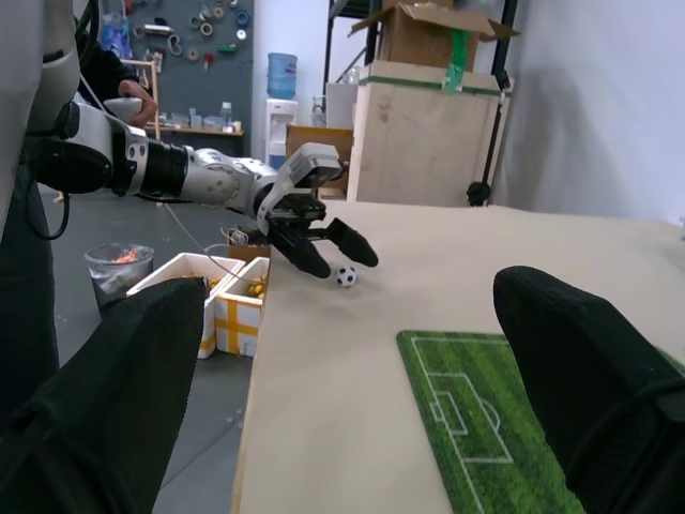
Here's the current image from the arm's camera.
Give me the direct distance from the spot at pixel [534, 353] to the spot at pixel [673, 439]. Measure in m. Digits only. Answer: 0.029
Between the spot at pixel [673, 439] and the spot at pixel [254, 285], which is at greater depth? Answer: spot at pixel [254, 285]
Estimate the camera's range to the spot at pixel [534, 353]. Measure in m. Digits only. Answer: 0.083
